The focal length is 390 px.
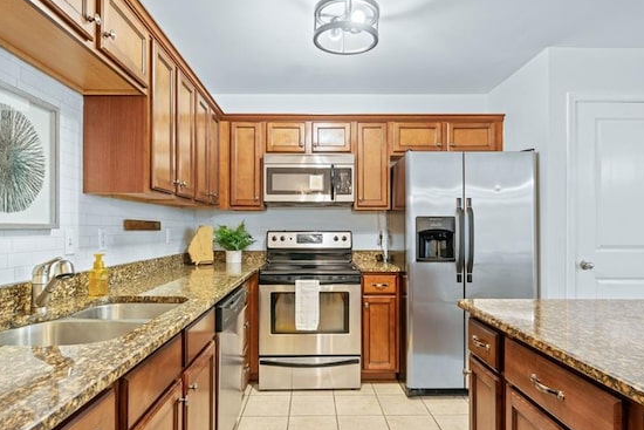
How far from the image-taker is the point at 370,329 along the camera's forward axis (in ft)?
10.1

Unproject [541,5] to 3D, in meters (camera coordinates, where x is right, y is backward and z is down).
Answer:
(1.22, -2.24, -1.17)

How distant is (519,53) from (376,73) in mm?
1015

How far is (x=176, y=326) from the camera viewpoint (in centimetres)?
126

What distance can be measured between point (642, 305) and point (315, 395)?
210 cm

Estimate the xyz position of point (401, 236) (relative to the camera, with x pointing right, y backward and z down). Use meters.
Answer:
(0.64, -3.20, 0.17)

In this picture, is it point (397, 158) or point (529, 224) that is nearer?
point (529, 224)

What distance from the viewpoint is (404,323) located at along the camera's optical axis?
10.0 feet

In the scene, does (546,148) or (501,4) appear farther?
(546,148)

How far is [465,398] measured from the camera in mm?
2845

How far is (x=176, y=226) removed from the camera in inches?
127

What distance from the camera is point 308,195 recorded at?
10.9ft

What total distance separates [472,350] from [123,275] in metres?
1.88

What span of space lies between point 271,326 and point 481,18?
2481mm

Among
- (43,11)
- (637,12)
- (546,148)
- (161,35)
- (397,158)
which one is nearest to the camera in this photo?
(43,11)

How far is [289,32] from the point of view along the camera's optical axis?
246 cm

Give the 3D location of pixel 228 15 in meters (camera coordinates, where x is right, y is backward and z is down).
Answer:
(-0.54, -2.29, -1.15)

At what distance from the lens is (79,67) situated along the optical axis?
5.08 ft

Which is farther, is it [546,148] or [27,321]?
[546,148]

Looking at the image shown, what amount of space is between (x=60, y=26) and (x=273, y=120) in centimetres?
229

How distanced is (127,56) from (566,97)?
2.79m

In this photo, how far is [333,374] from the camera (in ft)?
9.71

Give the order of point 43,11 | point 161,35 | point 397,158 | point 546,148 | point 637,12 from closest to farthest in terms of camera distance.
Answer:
1. point 43,11
2. point 161,35
3. point 637,12
4. point 546,148
5. point 397,158
